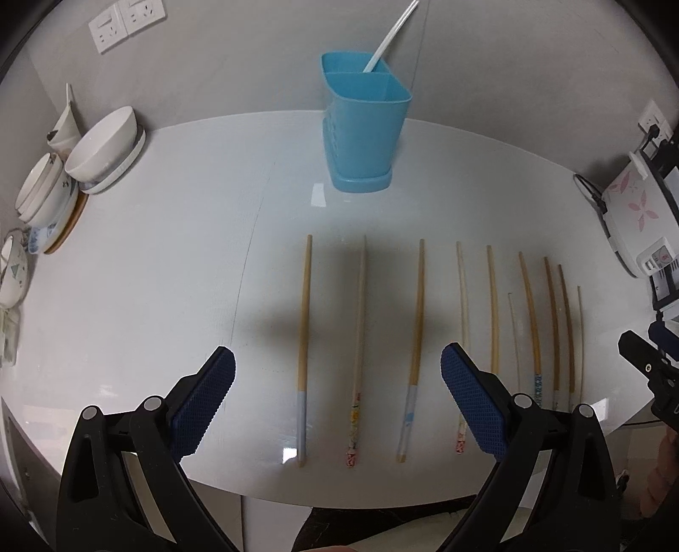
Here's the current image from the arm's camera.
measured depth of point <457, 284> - 269mm
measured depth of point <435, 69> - 280mm
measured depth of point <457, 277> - 272mm
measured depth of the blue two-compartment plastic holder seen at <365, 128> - 219mm
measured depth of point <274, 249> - 279mm
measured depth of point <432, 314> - 256mm
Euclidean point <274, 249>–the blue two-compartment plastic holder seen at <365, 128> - 158mm
